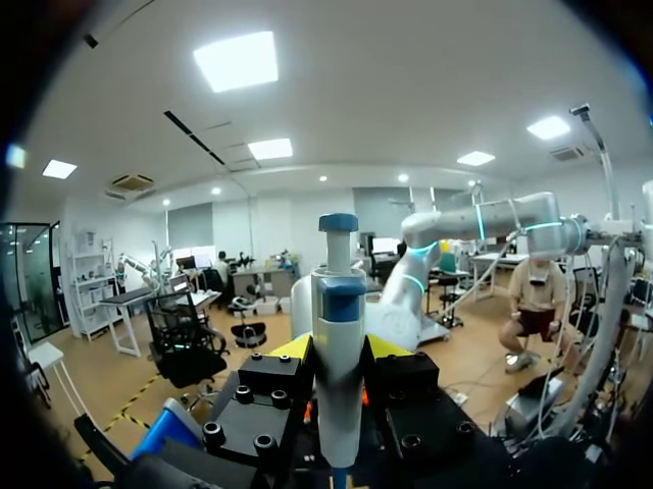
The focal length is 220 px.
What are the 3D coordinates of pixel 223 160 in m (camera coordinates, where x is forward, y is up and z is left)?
(2.876, 1.511, 1.794)

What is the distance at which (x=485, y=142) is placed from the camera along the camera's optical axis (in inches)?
100.45

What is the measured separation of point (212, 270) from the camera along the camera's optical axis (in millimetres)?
3977

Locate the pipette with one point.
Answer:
(337, 307)

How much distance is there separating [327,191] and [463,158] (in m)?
3.344

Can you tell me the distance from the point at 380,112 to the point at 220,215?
4.583 metres

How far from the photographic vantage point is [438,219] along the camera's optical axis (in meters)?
0.563

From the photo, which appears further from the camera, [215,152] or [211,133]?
[215,152]

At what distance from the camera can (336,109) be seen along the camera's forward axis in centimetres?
201.3

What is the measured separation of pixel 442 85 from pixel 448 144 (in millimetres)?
1647

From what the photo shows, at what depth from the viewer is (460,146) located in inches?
113.12

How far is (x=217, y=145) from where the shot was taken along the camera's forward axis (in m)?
2.322

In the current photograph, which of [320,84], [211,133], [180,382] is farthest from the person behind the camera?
[211,133]

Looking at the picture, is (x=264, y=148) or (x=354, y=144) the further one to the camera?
(x=354, y=144)

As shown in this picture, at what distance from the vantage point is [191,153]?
7.510 ft

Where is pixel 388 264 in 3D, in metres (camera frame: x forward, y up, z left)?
(4.960, -0.215, -1.199)

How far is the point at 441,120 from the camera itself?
2168 millimetres

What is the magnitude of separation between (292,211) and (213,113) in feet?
11.778
